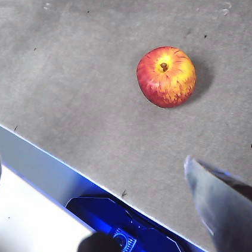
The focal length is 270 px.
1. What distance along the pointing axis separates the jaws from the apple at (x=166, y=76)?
That'd be 19.0 centimetres.
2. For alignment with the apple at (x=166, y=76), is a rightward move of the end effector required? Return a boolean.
true
